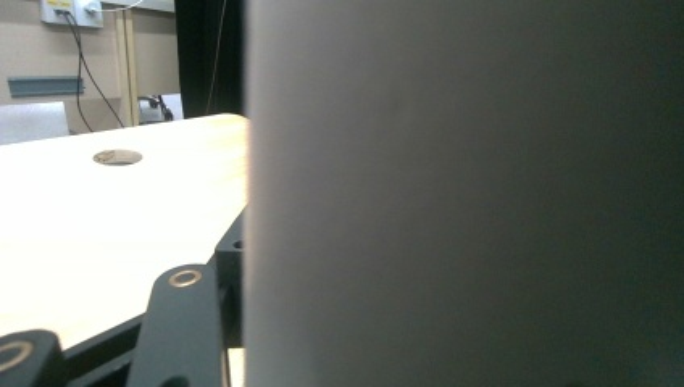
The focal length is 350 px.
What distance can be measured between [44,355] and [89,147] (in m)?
0.435

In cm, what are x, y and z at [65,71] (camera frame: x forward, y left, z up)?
(122.5, 97.9, 42.9)

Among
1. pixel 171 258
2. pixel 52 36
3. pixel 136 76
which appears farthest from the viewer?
pixel 136 76

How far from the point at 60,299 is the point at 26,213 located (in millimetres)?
116

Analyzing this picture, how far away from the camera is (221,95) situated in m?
1.429

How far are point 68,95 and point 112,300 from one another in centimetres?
141.1

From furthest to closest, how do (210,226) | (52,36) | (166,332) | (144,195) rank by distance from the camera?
(52,36) > (144,195) > (210,226) > (166,332)

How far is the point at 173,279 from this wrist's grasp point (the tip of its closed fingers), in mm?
61

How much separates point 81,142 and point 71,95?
1.134m

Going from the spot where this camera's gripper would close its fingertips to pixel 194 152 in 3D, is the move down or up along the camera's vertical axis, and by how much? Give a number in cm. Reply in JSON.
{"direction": "up", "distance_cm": 5.9}

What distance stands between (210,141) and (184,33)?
1.003m

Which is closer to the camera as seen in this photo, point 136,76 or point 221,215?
point 221,215

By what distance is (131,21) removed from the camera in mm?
1326

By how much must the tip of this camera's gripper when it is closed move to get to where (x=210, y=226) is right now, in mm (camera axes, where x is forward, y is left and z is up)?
(203, 129, -24)

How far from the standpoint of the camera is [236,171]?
42.5cm

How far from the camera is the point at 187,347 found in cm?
6.2

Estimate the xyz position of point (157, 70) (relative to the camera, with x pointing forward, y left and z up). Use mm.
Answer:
(1490, 792, 527)

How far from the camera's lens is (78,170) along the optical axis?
1.181ft

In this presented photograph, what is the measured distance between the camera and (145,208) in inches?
12.64

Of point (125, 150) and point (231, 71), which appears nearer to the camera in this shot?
point (125, 150)

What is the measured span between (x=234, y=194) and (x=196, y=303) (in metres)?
0.312

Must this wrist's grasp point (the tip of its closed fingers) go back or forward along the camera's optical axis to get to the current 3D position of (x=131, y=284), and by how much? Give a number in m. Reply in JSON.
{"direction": "forward", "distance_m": 0.127}

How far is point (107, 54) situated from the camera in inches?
51.38

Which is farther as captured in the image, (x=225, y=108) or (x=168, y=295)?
(x=225, y=108)

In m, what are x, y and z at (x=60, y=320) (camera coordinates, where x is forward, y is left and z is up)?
(0.206, 0.167, -0.076)

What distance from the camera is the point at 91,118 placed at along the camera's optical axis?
54.19 inches

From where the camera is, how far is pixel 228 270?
3.46 inches
